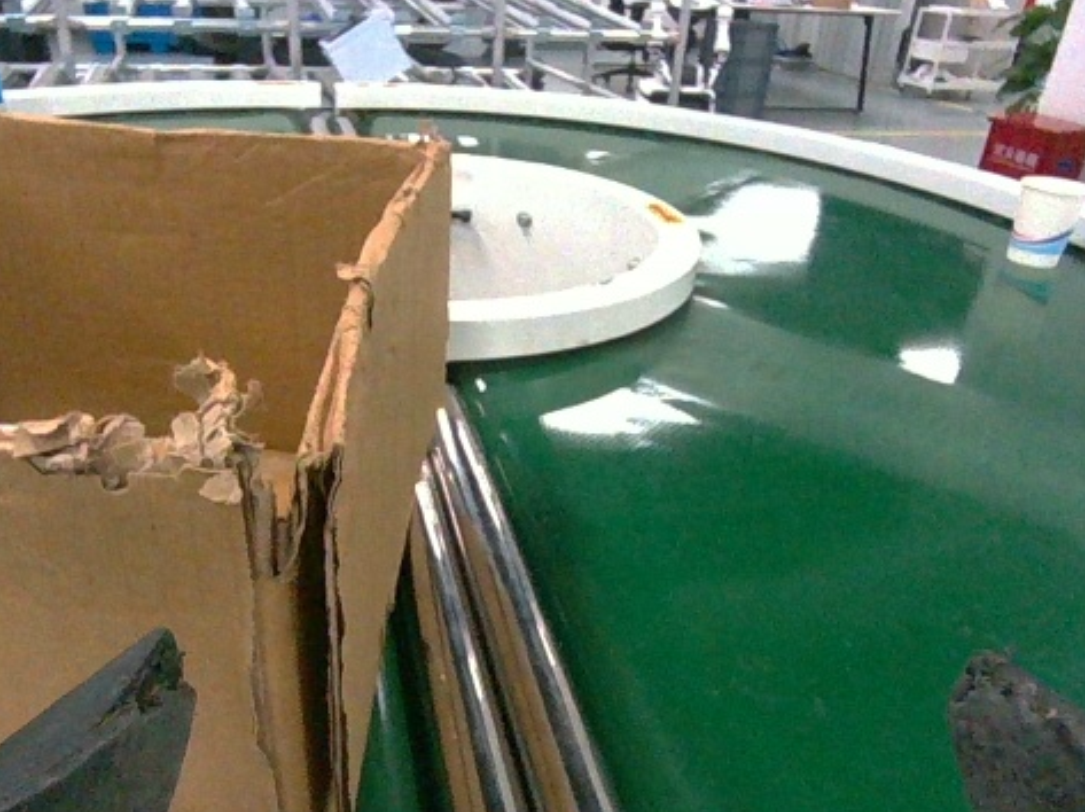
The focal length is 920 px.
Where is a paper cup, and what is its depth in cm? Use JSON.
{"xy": [1049, 216], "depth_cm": 98.2}
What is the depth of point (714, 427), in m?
0.647
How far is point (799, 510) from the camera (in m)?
0.563
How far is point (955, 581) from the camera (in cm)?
51.1
